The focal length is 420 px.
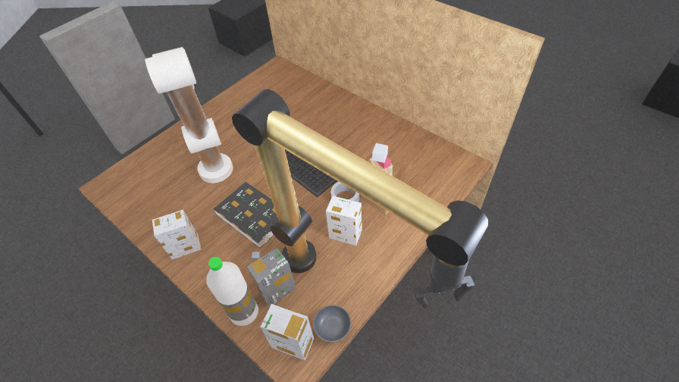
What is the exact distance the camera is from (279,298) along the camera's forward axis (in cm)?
127.4

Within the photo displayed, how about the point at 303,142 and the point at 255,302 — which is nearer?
the point at 303,142

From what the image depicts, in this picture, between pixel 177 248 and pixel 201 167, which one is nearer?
pixel 177 248

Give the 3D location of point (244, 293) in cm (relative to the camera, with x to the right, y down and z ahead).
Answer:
(-25.6, 27.7, 112.8)

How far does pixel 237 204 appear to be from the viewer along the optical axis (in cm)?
147.4

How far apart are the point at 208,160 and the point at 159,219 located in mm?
304

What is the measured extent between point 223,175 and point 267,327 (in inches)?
27.49

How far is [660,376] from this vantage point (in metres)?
1.841

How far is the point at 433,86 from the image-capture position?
1529 millimetres

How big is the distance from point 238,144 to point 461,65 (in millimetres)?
906

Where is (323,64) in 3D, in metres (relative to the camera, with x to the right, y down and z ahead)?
(-0.073, -0.567, 1.881)

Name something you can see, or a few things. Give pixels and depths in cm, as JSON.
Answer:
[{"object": "box", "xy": [272, 277], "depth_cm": 116.6}, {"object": "book", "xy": [248, 214], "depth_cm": 144.6}]

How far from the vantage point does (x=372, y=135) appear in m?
1.700

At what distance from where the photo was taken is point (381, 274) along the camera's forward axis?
1319 mm

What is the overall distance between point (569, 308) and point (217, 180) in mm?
1761

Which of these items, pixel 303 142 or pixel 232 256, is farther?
pixel 232 256

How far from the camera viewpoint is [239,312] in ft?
3.824

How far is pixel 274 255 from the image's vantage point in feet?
3.900
